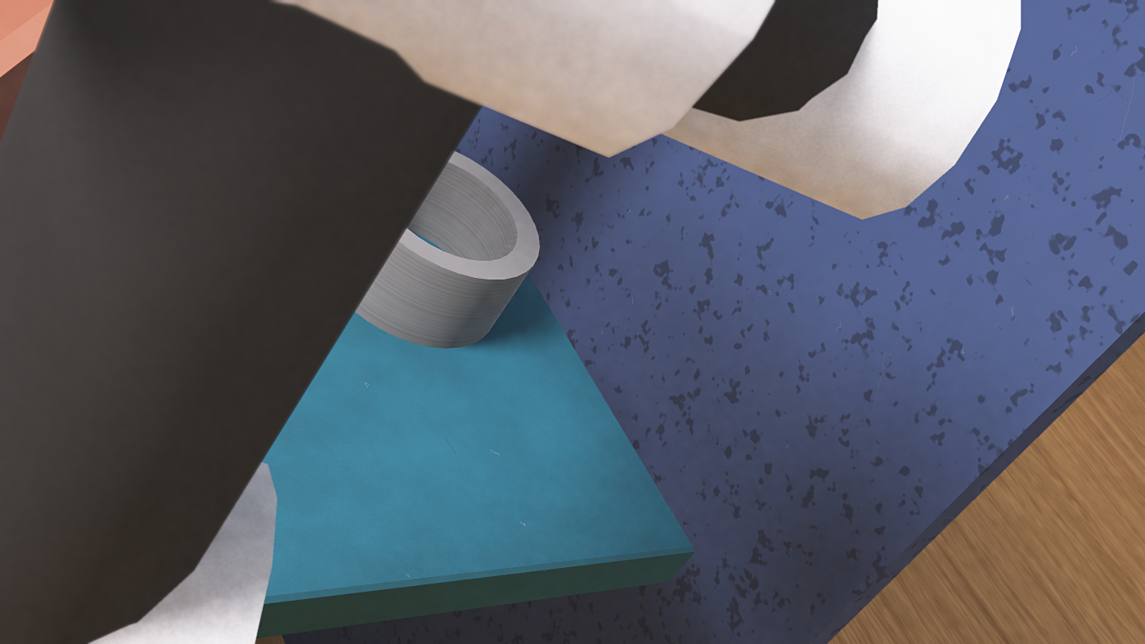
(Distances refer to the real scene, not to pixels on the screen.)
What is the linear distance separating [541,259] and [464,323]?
1.144ft

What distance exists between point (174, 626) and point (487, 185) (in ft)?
1.433

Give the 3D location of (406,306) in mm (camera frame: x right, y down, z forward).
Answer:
(-78, -7, 707)

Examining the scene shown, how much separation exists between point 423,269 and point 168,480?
1.285ft

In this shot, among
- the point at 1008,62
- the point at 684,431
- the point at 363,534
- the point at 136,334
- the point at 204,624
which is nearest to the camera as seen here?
the point at 136,334

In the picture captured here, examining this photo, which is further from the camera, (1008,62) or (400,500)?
(400,500)

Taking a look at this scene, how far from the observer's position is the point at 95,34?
250 mm

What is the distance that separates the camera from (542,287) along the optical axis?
1.066m

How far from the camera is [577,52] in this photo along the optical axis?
0.229 m

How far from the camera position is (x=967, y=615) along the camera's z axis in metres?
1.894

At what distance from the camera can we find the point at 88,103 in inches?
10.03

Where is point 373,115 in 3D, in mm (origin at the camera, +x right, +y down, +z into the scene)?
(-33, -34, 248)

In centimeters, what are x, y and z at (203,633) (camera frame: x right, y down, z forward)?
(-8.8, 7.4, 35.7)

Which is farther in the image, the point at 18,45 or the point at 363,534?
the point at 363,534

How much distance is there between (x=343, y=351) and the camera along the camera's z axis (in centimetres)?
69.1

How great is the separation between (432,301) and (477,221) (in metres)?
0.082

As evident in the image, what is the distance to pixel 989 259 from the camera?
0.790 m

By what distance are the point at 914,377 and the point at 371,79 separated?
627 mm

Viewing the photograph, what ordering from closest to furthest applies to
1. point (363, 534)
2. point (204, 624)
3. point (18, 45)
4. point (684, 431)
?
point (204, 624) → point (18, 45) → point (363, 534) → point (684, 431)

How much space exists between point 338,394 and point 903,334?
33.1 cm

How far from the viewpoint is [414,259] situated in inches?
27.24

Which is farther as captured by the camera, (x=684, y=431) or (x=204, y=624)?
(x=684, y=431)

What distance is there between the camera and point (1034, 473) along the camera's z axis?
7.387 ft
